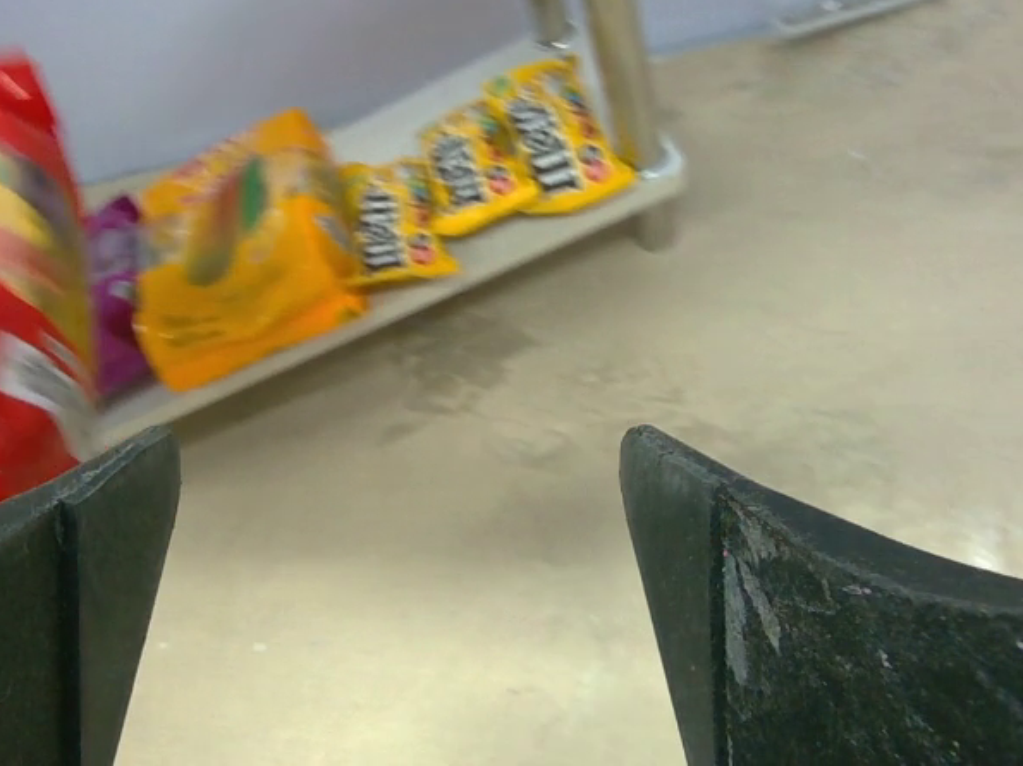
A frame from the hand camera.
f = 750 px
The large orange-yellow bag at [245, 289] less wide than 20 cm?

Yes

How far apart, point to point, are the small yellow packet at [578, 172] and the large orange-yellow bag at [245, 289] (cm)? Tell me briefly.

About 20.4 cm, straight-line.

Could you work out the distance between the metal post at [542, 18] and the purple bag at [122, 370] (cm)? Tell me briefly.

roughly 36.9 cm

Depth comparison between the metal post at [542, 18] and the small yellow packet at [578, 172]: which is farther? Answer in a sentence.

The more distant is the metal post.

